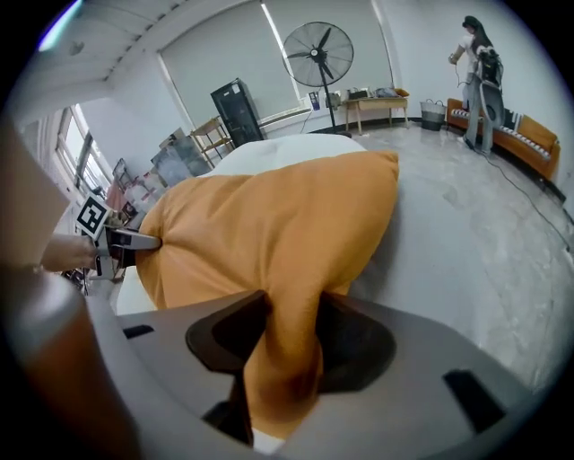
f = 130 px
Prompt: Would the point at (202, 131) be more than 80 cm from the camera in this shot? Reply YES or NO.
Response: YES

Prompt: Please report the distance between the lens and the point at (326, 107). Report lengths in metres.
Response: Around 1.634 m

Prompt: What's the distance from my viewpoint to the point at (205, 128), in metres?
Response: Around 1.120 m

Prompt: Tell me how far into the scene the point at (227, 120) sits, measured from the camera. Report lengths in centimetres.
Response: Around 128.9 cm

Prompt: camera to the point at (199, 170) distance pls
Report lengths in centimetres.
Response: Around 176.1 cm

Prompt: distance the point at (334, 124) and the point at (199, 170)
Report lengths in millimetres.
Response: Around 2038 mm

